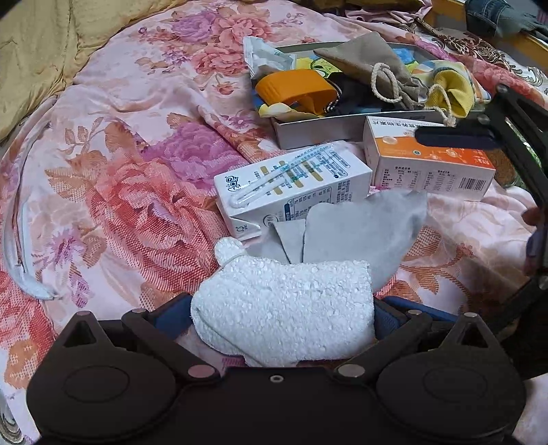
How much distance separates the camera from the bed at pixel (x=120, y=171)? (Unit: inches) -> 7 inches
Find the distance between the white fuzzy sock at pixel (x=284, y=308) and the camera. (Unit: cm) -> 12 centimetres
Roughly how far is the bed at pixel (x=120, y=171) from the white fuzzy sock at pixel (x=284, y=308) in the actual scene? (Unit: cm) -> 17 centimetres
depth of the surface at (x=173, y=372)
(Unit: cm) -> 6 centimetres
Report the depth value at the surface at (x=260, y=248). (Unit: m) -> 0.17 metres
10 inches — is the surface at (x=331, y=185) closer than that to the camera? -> yes
